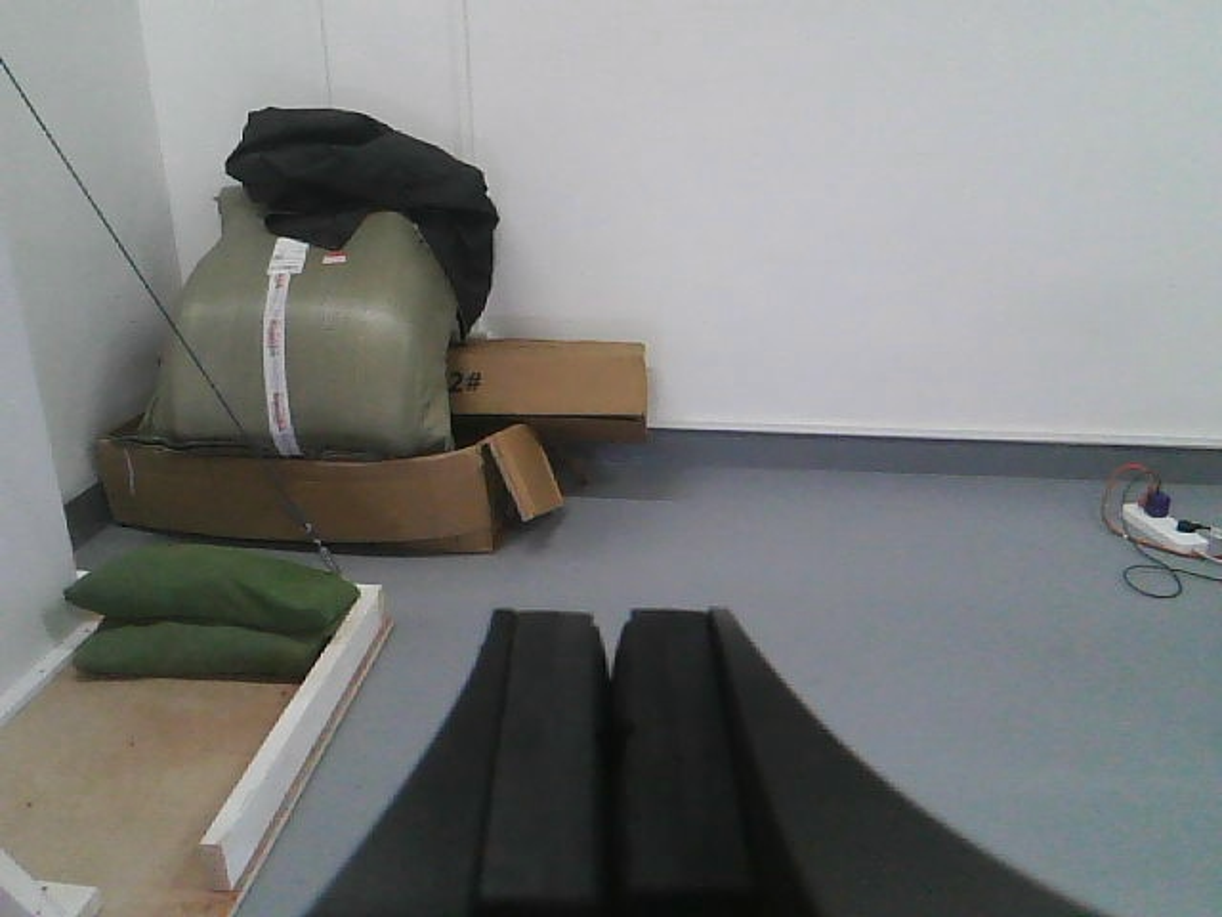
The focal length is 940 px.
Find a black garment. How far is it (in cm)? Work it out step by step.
Pixel: (325, 167)
Edge pixels: (242, 132), (492, 260)
Size in pixels = √((492 − 242)² + (260 − 132)²) = 281 px
Real size ≈ 60.6 cm
Distance = focal length × real size / size in pixels = 940 × 60.6 / 281 = 202.7 cm
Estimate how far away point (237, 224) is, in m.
2.113
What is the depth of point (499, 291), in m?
2.418
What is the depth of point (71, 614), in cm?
170.0
